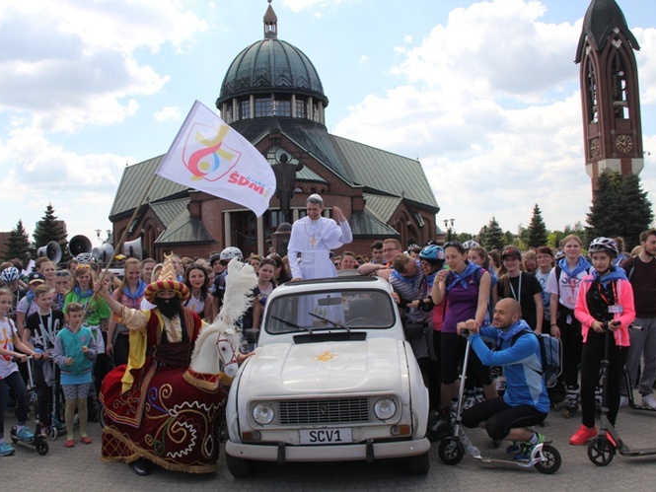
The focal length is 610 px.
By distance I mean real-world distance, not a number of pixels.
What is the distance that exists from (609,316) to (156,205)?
153 ft

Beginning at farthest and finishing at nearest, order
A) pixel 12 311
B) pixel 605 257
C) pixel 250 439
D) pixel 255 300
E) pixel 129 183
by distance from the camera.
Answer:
pixel 129 183
pixel 12 311
pixel 255 300
pixel 605 257
pixel 250 439

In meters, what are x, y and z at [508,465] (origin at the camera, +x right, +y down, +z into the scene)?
(1.65, 2.01, 5.60)

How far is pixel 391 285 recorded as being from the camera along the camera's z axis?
7.03 m

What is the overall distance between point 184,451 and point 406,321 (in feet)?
9.98

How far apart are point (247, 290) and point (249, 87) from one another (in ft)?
144

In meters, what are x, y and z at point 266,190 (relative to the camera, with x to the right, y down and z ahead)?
(-0.84, -0.76, 8.33)

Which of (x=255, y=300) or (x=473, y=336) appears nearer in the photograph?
(x=473, y=336)

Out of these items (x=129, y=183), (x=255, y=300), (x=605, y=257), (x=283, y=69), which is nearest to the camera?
(x=605, y=257)

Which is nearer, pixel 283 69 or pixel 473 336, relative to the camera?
pixel 473 336

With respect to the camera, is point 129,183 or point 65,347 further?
point 129,183

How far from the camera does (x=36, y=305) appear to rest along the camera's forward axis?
25.3 feet

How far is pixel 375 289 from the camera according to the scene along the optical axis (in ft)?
21.4

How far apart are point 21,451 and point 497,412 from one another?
5.16 meters

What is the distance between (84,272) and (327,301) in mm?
3201

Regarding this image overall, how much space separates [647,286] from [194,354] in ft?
18.7

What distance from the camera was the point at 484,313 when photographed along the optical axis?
20.7ft

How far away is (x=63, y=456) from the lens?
21.2 feet

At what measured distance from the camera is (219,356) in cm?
591

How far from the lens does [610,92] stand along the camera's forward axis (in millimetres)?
57452

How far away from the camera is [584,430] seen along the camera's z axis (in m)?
6.32

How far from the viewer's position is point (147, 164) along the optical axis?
2520 inches

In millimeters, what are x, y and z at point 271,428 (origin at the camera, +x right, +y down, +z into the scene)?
(-467, 1512, 5030)
